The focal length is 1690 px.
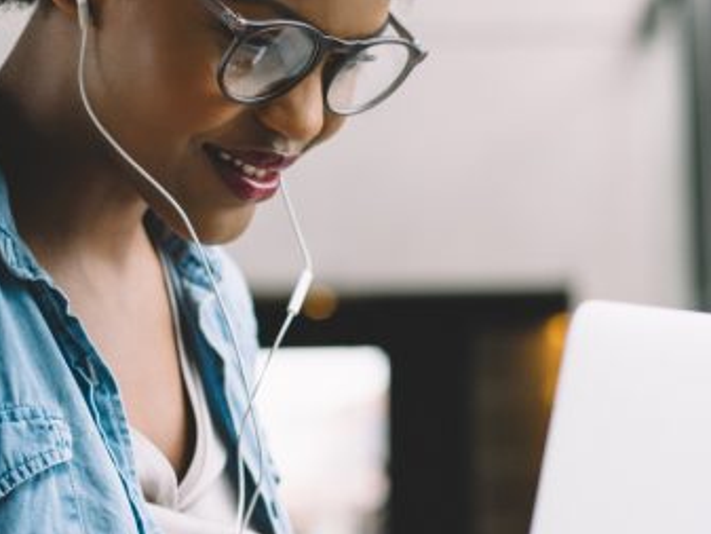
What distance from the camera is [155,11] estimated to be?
3.37 ft

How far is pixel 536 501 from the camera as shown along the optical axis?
0.78 metres

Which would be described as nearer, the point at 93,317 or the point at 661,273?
the point at 93,317

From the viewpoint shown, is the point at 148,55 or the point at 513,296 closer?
the point at 148,55

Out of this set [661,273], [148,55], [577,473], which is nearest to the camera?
[577,473]

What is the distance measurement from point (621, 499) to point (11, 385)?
1.21 ft

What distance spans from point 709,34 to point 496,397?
5569 mm

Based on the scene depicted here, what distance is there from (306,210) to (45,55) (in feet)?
13.4

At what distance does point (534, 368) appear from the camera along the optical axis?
35.4 ft

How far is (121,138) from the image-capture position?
106cm

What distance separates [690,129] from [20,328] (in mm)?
4961

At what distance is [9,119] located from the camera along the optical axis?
1.13 metres

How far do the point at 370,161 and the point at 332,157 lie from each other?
12 centimetres

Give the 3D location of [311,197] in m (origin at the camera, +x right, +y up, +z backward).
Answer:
(-0.14, 0.22, -5.24)

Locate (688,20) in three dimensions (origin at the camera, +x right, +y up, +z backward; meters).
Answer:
(1.09, 0.81, -5.67)

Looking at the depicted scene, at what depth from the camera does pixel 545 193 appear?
17.5 ft

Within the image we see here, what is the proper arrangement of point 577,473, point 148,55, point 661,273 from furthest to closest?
point 661,273, point 148,55, point 577,473

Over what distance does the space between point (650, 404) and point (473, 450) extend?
1029cm

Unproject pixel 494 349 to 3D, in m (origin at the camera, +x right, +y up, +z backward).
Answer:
(0.88, -0.53, -10.94)

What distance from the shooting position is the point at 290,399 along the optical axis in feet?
32.7

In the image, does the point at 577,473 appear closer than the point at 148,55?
Yes

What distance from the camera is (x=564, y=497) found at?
759 mm

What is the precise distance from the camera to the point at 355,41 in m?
1.04
